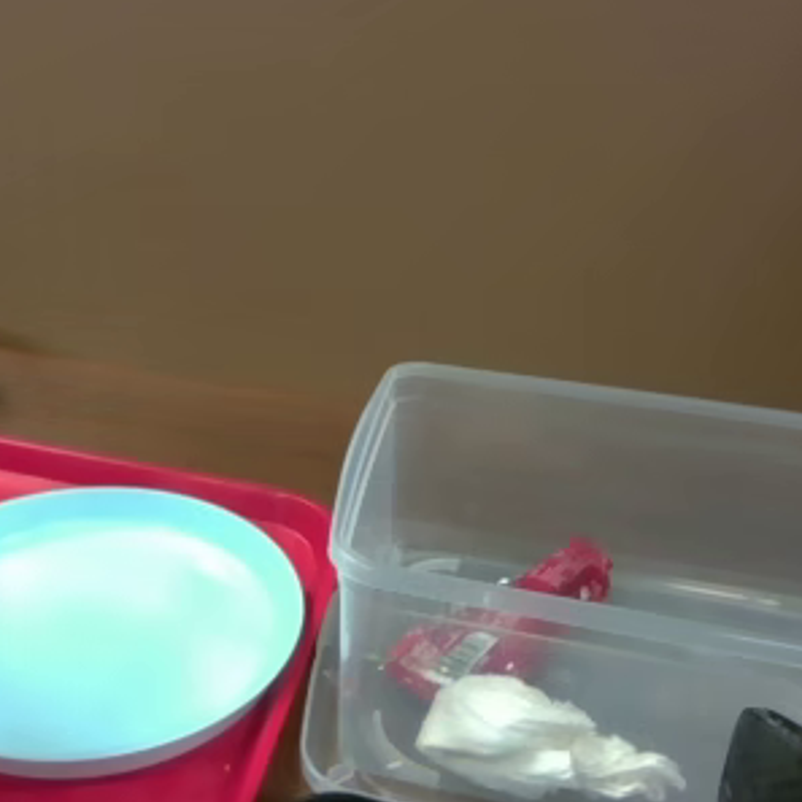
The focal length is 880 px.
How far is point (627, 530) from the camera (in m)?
0.433
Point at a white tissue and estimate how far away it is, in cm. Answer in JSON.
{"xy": [511, 738], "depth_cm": 29.5}
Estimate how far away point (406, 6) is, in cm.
52.8
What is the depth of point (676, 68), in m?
0.506
